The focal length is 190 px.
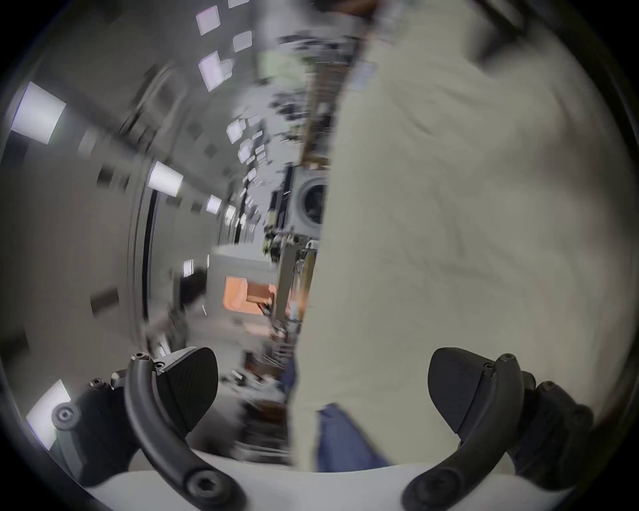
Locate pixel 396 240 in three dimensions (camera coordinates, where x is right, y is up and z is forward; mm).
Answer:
(149, 31, 347)

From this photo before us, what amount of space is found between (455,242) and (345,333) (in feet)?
1.203

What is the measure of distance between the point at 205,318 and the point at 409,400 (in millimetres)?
6751

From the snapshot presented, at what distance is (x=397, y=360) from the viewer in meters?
0.269

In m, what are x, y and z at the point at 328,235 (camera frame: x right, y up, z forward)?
(0.040, 0.093, 0.854)

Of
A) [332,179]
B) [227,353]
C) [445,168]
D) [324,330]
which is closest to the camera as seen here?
[445,168]

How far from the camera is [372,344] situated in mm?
348

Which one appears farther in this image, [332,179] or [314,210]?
[314,210]

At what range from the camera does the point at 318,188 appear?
156.2 cm

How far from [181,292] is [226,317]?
1.815 m

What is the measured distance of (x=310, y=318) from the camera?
893 millimetres

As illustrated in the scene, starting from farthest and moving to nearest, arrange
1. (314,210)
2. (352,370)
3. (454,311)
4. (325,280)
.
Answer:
(314,210) → (325,280) → (352,370) → (454,311)

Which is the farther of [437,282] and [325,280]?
[325,280]

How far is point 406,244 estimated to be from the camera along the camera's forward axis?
31.7 centimetres

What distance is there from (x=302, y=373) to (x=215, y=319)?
6.021 meters

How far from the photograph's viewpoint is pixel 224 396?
3.589 meters

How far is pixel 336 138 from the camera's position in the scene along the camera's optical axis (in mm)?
1002

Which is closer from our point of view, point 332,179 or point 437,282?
point 437,282

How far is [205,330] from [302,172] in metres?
6.196

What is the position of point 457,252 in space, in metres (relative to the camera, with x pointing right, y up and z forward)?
(0.180, 0.005, 0.206)

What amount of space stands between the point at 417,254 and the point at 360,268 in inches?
8.21

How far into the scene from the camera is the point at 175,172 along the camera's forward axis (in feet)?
10.470

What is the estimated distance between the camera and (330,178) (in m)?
1.014
